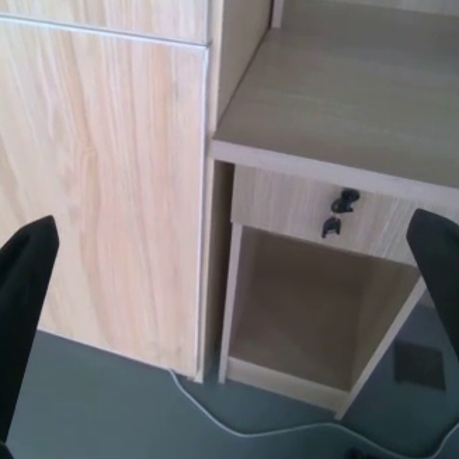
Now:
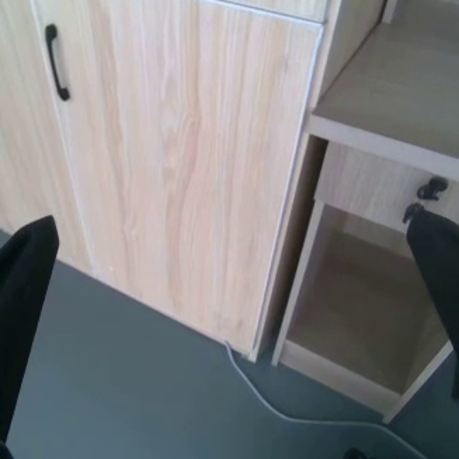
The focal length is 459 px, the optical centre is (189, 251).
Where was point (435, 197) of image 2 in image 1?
[350, 208]
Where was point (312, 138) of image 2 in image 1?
[217, 163]
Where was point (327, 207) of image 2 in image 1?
[246, 228]
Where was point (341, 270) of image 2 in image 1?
[273, 274]
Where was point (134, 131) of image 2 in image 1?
[28, 173]
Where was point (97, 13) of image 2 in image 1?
out of view
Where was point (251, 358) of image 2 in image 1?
[198, 380]
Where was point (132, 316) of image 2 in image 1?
[67, 357]
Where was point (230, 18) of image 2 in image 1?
[108, 48]
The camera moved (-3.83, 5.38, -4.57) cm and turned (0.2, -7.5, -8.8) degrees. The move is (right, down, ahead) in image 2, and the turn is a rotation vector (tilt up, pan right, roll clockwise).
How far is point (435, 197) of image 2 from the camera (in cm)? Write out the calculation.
In image 1: (350, 208)
Lens distortion: small
Corrected for the turn = (350, 208) rotated by (-0.2, 7.5, 8.8) degrees = (426, 239)
Shift in y = 239 - 197 = 42 px
Pixels from centre = 239 - 251 = -12 px
Depth = (focal length * move down - pixels from centre * move ahead) / shift = (459 * 5.38 - (-12) * (-4.57)) / 42 = (2469.42 - 54.84) / 42 = 2414.58 / 42 = 57.5 cm
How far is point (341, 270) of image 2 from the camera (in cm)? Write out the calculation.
In image 1: (273, 274)
Lens distortion: small
Corrected for the turn = (273, 274) rotated by (-0.2, 7.5, 8.8) degrees = (332, 294)
Shift in y = 294 - 270 = 24 px
Pixels from centre = 294 - 251 = 43 px
Depth = (focal length * move down - pixels from centre * move ahead) / shift = (459 * 5.38 - 43 * (-4.57)) / 24 = (2469.42 - (-196.51)) / 24 = 2665.93 / 24 = 111.1 cm
